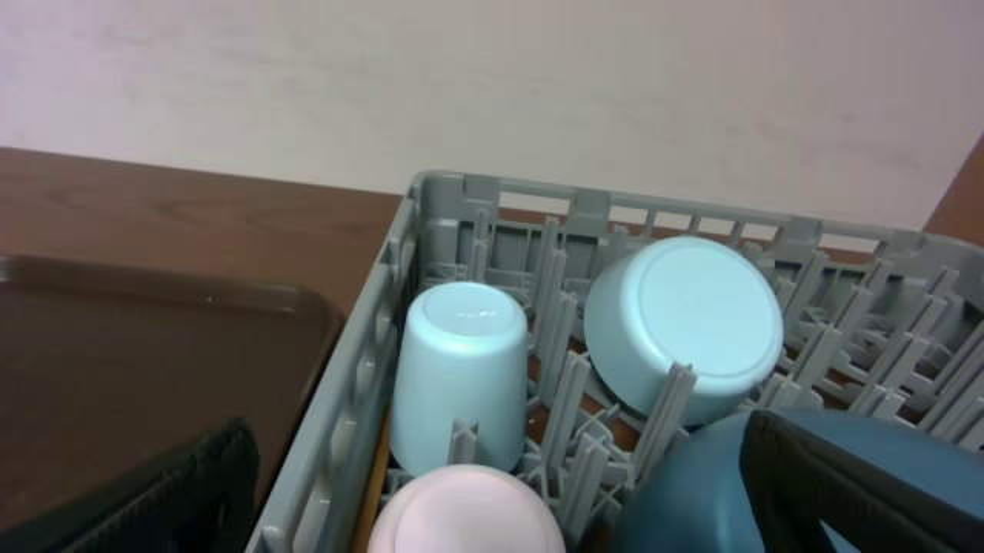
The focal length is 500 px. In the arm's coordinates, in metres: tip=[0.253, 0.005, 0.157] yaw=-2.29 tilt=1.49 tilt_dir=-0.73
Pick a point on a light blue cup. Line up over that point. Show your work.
Light blue cup: pixel (463, 352)
Spot straight below the gripper: below the image
Error right in the image ≈ -0.006 m
Error up in the image ≈ 0.107 m
Image right, in the arm's axes = (cos(yaw), sin(yaw)) = (cos(-2.29), sin(-2.29)) = (-0.659, -0.752)
Image up, in the arm's axes = (-sin(yaw), cos(yaw)) = (0.752, -0.659)
Move = error right × image right + error up × image up = -0.006 × (-0.659, -0.752) + 0.107 × (0.752, -0.659) = (0.084, -0.066) m
Target = tip + move = (0.253, 0.005) + (0.084, -0.066) = (0.337, -0.061) m
Length of the move = √(0.084² + (-0.066)²) = 0.107 m
Lined up before the move (within 0.02 m)? 0.107 ≥ 0.02, so no
